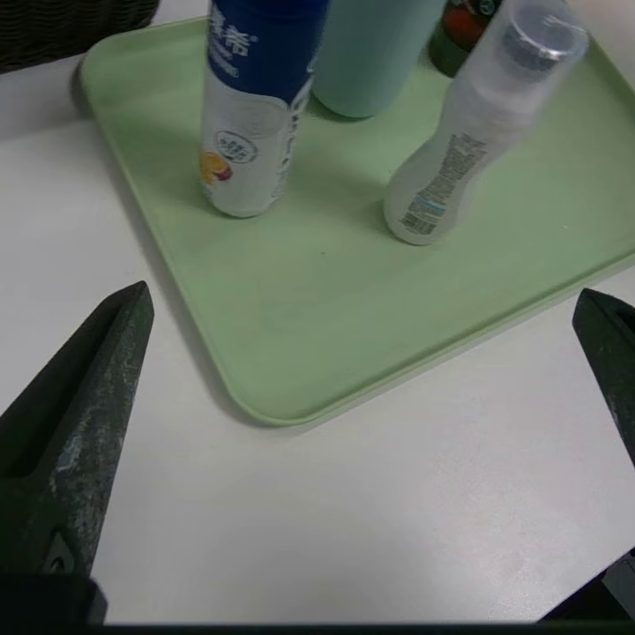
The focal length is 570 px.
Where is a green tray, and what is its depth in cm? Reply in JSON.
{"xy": [332, 307], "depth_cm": 32.8}
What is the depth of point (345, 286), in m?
0.34
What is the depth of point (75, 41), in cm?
34.4
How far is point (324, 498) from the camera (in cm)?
28.9
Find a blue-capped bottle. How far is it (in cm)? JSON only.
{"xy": [265, 32], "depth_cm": 21.5}
